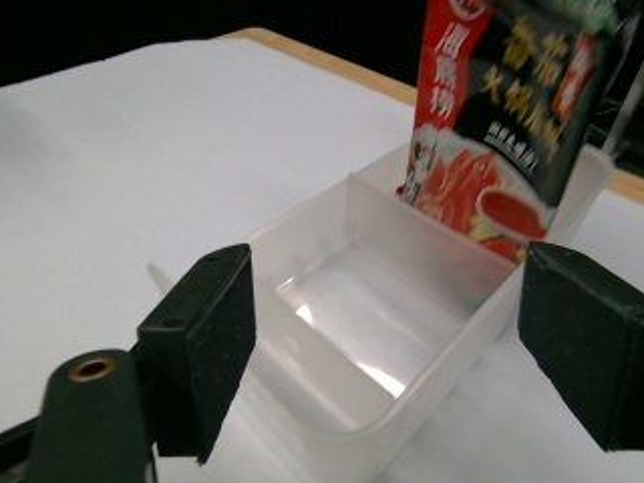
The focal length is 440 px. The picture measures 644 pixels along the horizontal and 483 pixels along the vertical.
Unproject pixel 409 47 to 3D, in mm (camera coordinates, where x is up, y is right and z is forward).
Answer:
(748, 338, 1658)

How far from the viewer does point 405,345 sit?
0.883ft

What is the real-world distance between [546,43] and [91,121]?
0.45m

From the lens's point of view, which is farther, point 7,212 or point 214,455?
point 7,212

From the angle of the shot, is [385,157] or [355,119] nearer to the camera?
[385,157]

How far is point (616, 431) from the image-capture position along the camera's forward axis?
68 mm

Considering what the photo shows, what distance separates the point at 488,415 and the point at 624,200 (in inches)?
10.01

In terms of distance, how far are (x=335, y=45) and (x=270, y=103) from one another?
1305 millimetres

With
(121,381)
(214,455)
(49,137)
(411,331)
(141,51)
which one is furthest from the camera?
(141,51)

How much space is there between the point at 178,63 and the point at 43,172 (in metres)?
0.25

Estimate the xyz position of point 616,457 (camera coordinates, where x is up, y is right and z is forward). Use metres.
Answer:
(-0.114, 0.155, 0.218)

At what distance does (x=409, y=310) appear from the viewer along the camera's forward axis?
0.942ft

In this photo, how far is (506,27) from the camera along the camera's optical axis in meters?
0.20

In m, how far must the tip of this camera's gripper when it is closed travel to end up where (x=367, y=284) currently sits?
0.19

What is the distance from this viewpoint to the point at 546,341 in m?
0.09

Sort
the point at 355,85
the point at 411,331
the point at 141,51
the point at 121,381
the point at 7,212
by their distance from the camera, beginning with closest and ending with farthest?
the point at 121,381 < the point at 411,331 < the point at 7,212 < the point at 355,85 < the point at 141,51

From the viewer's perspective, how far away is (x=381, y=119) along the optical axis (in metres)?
0.47

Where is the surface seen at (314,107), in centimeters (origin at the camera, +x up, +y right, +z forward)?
(15.0, -0.7, 49.2)

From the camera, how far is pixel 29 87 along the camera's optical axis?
1.754 ft

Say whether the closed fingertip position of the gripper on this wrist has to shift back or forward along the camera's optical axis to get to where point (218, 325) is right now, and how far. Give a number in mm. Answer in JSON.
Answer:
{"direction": "back", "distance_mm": 34}

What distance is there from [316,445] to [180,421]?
9.6 cm

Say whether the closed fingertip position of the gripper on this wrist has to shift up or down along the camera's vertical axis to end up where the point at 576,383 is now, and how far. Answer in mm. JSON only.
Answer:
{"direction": "down", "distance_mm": 20}

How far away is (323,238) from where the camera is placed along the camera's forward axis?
1.004 feet

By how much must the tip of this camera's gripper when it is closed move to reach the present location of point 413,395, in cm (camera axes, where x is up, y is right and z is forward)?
(-5.0, 1.7, 4.7)

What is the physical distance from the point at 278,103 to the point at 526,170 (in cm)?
34.2

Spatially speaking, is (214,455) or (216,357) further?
(214,455)

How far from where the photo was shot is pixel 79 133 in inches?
17.96
